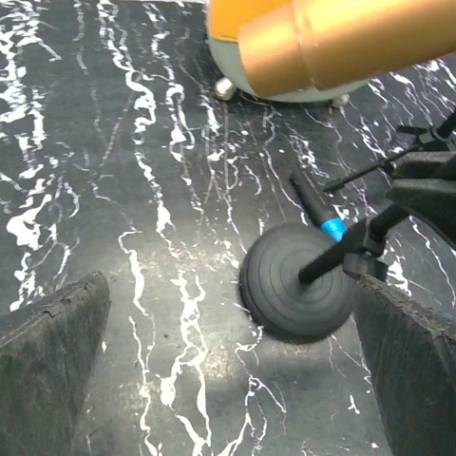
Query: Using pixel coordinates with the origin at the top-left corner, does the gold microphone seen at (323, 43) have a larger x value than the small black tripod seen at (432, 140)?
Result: no
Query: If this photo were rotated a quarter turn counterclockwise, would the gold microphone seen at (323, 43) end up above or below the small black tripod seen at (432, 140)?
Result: below
